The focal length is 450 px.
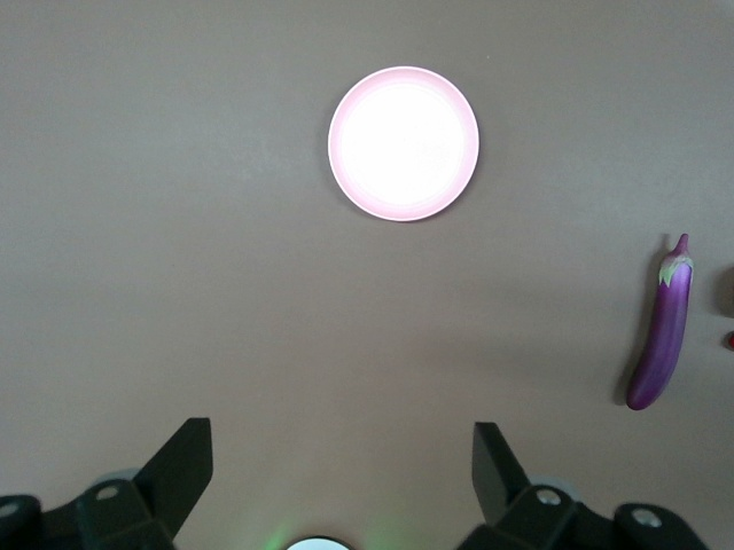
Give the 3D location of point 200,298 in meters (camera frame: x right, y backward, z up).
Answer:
(-0.254, -0.660, -0.028)

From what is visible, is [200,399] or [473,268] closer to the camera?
[473,268]

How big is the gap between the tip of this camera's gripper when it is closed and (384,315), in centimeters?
48.5

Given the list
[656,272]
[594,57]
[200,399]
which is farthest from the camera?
[200,399]

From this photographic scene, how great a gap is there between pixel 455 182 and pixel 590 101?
0.21 meters

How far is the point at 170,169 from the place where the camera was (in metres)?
0.63

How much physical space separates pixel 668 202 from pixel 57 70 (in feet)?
2.84

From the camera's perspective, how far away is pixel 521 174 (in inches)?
23.86

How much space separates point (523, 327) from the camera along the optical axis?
640mm

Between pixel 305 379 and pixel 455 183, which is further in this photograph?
pixel 305 379

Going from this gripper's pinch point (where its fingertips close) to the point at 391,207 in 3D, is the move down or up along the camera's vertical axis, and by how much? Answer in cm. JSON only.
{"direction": "up", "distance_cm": 16.1}

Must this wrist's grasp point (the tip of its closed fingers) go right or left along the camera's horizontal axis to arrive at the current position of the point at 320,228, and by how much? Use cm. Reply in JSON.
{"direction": "left", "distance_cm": 6.1}

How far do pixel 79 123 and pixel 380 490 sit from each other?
2.314 feet

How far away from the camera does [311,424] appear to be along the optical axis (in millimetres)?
682

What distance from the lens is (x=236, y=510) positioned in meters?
0.71

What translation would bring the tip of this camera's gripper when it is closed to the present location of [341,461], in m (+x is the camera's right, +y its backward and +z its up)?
(-0.036, -0.526, -0.220)

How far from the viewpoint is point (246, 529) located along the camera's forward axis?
28.36 inches

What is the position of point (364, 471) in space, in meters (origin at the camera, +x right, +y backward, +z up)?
(-0.010, -0.691, -0.299)

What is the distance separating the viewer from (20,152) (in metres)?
0.64

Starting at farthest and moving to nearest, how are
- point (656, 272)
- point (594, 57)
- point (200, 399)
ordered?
point (200, 399)
point (656, 272)
point (594, 57)

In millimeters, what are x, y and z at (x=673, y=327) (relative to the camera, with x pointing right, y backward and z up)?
(408, -593, -64)

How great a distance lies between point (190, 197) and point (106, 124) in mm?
157

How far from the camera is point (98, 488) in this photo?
0.342ft

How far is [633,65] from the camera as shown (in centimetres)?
57.8

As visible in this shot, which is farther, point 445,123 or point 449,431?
point 449,431

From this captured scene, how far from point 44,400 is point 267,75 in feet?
2.01

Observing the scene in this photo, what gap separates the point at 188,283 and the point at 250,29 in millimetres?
366
